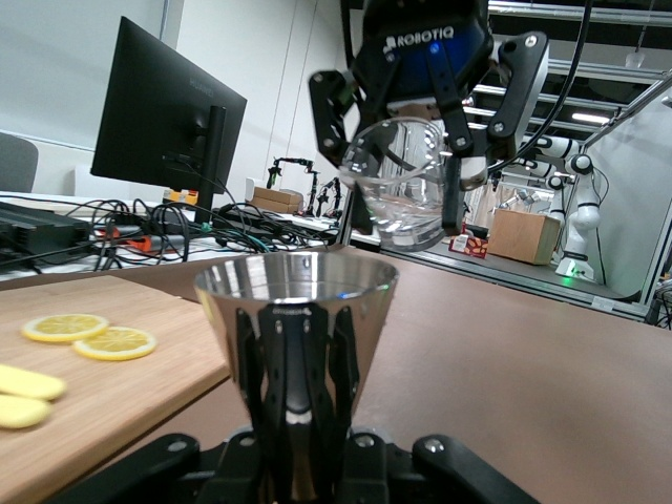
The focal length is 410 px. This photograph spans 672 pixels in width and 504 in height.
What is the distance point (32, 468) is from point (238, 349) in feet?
0.605

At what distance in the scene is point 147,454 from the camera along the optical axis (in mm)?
108

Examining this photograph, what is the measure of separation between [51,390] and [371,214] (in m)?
0.223

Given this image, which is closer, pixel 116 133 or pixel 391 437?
pixel 391 437

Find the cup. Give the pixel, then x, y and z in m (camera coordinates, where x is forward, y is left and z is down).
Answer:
(297, 289), at (0.114, 0.012, 0.009)

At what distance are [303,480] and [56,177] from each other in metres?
2.574

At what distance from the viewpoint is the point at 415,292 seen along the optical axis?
35.62 inches

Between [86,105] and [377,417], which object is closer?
[377,417]

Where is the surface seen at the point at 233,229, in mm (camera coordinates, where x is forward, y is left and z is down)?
(1034, 270, -69)

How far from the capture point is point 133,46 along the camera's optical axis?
2.687ft

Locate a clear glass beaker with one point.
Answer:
(401, 187)

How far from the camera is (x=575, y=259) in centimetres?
239.6

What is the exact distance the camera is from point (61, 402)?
0.787 ft

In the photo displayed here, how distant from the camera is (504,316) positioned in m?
0.862

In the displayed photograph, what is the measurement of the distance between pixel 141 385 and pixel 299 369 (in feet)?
0.809

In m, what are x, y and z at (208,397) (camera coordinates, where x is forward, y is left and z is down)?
(0.310, 0.101, 0.108)

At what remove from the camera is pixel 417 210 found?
24.8cm

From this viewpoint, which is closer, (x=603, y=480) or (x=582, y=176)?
(x=603, y=480)

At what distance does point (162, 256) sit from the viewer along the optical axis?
0.708 metres
